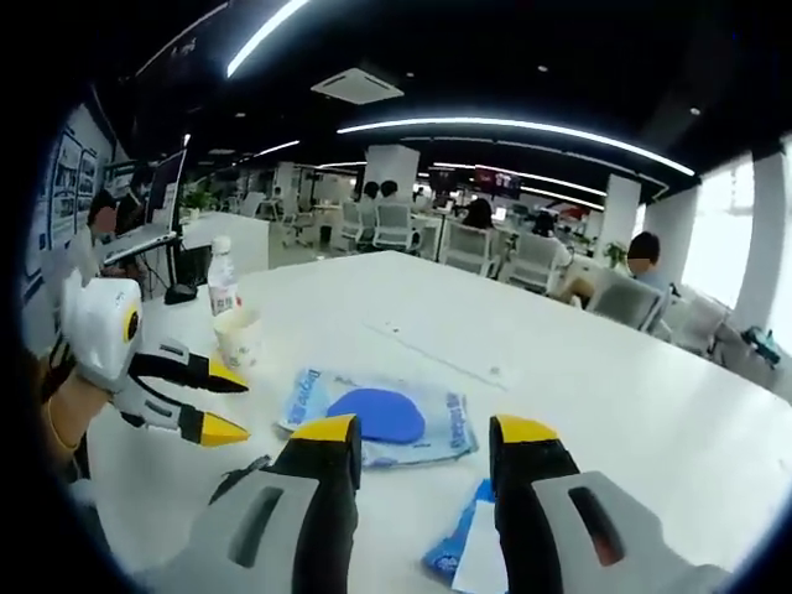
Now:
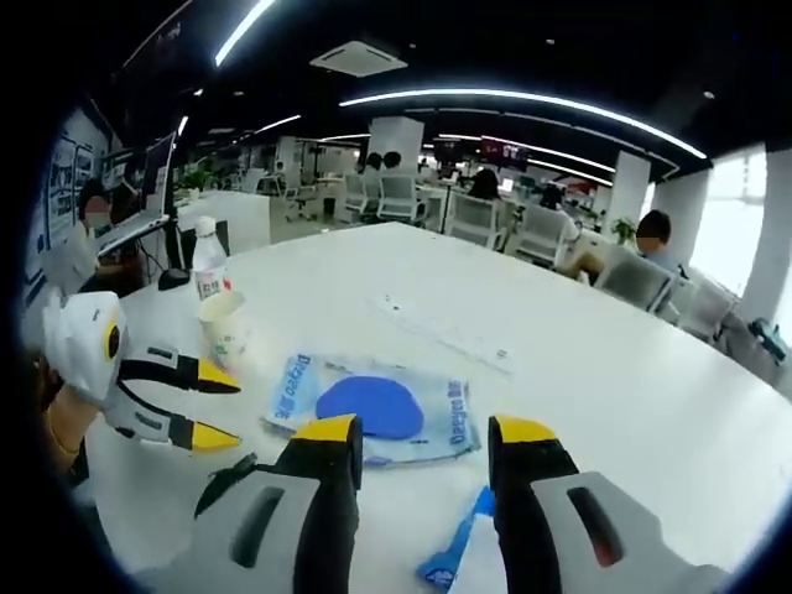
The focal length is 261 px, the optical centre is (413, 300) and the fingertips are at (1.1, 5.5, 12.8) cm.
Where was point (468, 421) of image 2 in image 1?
[466, 427]
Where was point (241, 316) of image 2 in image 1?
[253, 330]
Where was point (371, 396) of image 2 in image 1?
[377, 405]
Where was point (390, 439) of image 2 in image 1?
[395, 443]
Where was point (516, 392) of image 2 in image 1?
[511, 403]
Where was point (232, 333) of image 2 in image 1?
[245, 346]
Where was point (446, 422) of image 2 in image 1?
[445, 428]
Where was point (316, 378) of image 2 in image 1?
[325, 389]
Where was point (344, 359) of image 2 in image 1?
[350, 374]
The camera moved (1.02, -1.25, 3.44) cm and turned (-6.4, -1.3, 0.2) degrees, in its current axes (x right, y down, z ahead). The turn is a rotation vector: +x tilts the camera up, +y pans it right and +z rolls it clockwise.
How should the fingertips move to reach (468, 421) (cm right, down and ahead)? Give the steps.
Same point in image 1: (466, 427)
Lens distortion: small
Without the rotation = (466, 427) rotated by (6.4, 1.3, -0.2) degrees = (470, 393)
Disparity in y = 393 - 421 = -28 px
Pixels from centre = 393 - 300 = 93 px
Depth = (focal length * move down - pixels from centre * move ahead) / disparity = (261 * (-1.25) - 93 * 3.44) / (-28) = (-326.25 - 319.92) / (-28) = -646.17 / (-28) = 23.1 cm
Right of the camera: about 5.3 cm
Down from the camera: about 11.9 cm
Offset = (right, down, depth) - fingertips = (5.3, 11.9, 23.1) - (1.1, 5.5, 12.8) = (4.2, 6.4, 10.3) cm
Between the fingers? no
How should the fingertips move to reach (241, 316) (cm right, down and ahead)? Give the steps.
Same point in image 1: (253, 330)
Lens distortion: too large to triangulate
Depth by eye: about 26.6 cm
Right of the camera: about -20.9 cm
Down from the camera: about 1.9 cm
Offset = (right, down, depth) - fingertips = (-20.9, 1.9, 26.6) - (1.1, 5.5, 12.8) = (-22.0, -3.6, 13.8) cm
Between the fingers? no
